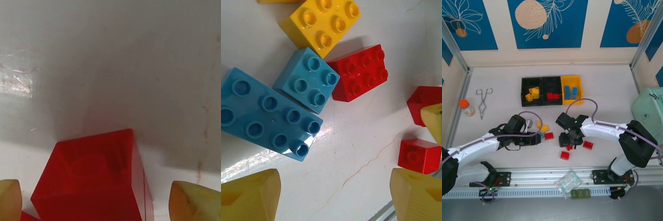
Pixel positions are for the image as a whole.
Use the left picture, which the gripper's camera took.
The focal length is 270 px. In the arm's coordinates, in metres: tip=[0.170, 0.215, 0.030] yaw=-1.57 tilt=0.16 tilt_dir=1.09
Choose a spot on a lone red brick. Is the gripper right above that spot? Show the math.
Lone red brick: pixel (93, 192)
Where the gripper would land: (96, 193)
Error right in the image ≈ 0.001 m
Error up in the image ≈ 0.010 m
Image right, in the arm's axes = (cos(yaw), sin(yaw)) = (cos(-1.57), sin(-1.57)) = (0.001, -1.000)
Image up, in the arm's axes = (-sin(yaw), cos(yaw)) = (1.000, 0.001)
Move = error right · image right + error up · image up = 0.001 · (0.001, -1.000) + 0.010 · (1.000, 0.001) = (0.010, -0.001) m
Goal = tip + move = (0.170, 0.215) + (0.010, -0.001) = (0.180, 0.214) m
Distance to move = √(0.010² + (-0.001)²) = 0.010 m
Lined up (within 0.02 m)? 0.010 < 0.02, so yes
